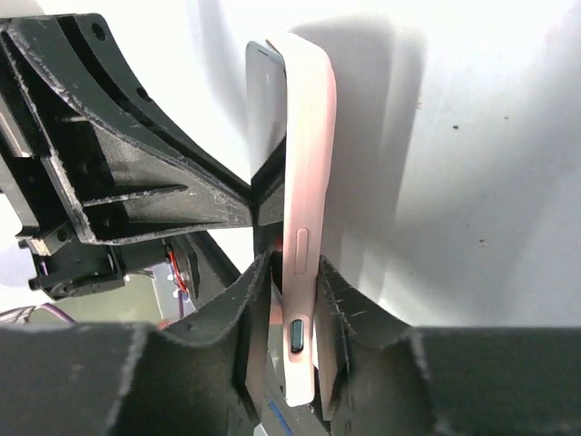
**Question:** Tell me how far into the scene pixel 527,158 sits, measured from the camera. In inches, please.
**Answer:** Roughly 3.2 inches.

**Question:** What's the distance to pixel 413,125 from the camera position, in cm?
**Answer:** It's about 10.5 centimetres away.

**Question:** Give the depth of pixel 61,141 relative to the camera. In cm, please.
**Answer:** That's 15.3 centimetres.

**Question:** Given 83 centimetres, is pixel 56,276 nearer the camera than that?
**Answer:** yes

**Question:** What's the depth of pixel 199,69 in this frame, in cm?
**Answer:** 23.7 centimetres or so.

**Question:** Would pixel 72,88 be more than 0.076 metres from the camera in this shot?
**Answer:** yes

